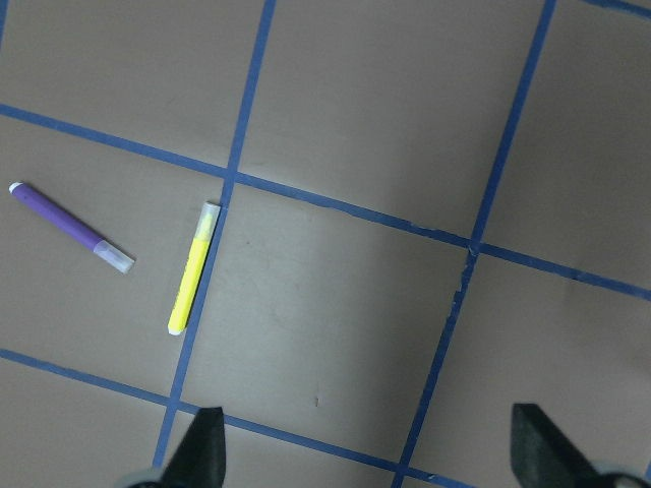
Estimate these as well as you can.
Which sits closer to the frame's left border: the purple pen at x=21, y=190 or the yellow pen at x=209, y=216?
Answer: The purple pen.
If the image is given a quarter turn counterclockwise, would the yellow pen at x=209, y=216 end up above or below the purple pen at x=21, y=190?
Answer: Above.
